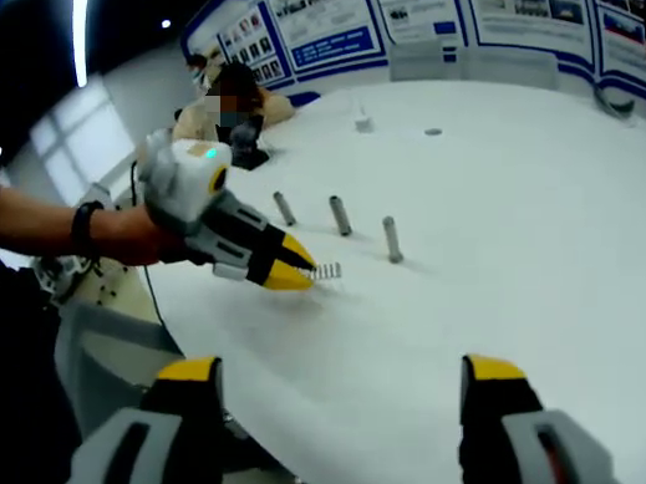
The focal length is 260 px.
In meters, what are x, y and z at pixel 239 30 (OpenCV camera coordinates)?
(-1.134, -2.680, 2.407)

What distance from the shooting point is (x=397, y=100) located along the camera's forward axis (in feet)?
2.42

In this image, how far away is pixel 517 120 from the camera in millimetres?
440

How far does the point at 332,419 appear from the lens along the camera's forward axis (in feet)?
0.60

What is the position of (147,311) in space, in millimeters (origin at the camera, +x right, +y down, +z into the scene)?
(-1355, 534, 1631)

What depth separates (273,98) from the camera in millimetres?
902

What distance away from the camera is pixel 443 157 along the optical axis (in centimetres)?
40.8

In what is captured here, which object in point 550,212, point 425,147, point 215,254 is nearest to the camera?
point 215,254

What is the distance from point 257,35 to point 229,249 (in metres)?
3.35

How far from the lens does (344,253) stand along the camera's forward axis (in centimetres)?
32.3

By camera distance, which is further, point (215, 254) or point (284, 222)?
point (284, 222)

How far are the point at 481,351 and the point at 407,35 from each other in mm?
2333

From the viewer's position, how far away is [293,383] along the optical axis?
219mm

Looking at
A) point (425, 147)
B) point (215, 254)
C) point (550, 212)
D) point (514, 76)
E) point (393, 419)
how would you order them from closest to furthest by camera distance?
point (393, 419) → point (215, 254) → point (550, 212) → point (425, 147) → point (514, 76)

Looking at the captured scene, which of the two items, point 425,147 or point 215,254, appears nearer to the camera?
point 215,254

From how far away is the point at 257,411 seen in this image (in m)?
0.21

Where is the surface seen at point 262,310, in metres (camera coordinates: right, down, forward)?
(-0.073, 0.081, 0.299)

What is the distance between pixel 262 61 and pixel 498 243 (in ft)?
11.27

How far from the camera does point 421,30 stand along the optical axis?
1464mm

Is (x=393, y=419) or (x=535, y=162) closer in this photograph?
(x=393, y=419)

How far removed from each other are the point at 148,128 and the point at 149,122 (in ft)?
0.36

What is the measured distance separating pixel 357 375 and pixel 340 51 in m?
2.69

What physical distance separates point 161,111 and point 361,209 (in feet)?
15.38
